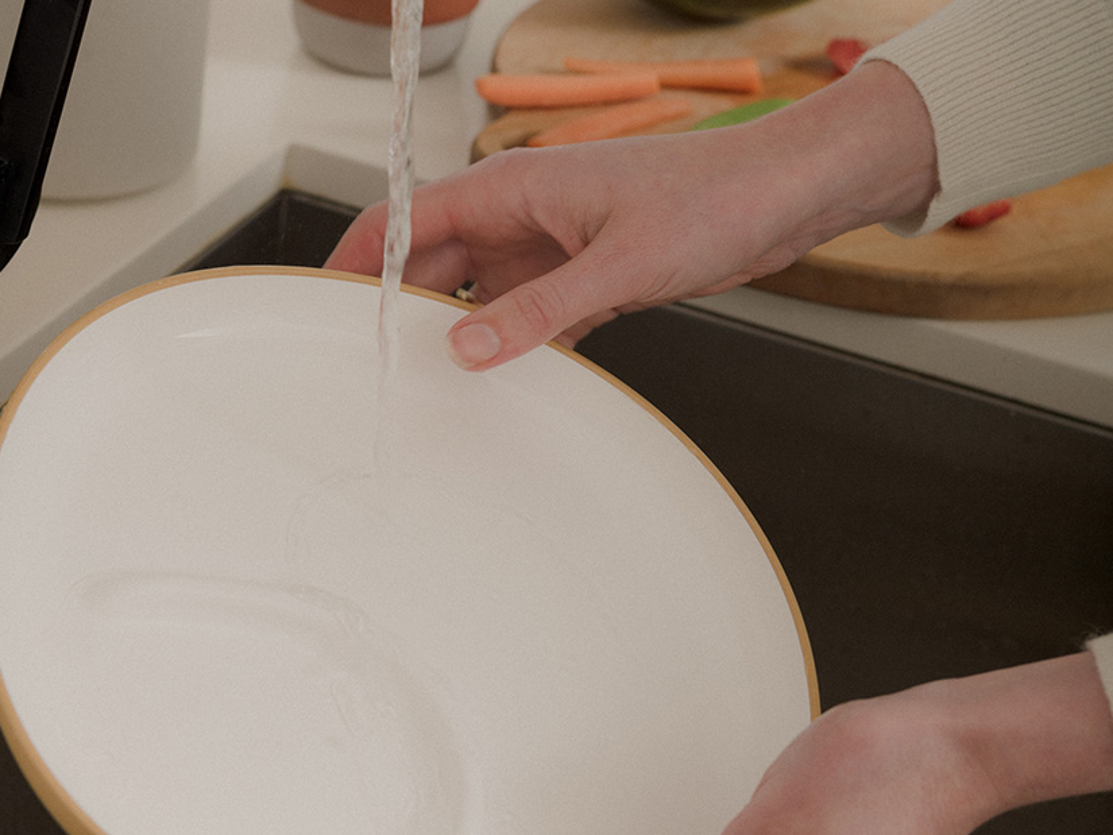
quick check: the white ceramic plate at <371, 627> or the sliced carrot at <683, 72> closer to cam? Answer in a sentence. The white ceramic plate at <371, 627> and the sliced carrot at <683, 72> differ in depth, and the closer of them is the white ceramic plate.
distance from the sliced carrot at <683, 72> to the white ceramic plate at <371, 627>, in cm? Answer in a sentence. The real-world distance between the sliced carrot at <683, 72> and the white ceramic plate at <371, 627> is approximately 31.6cm.
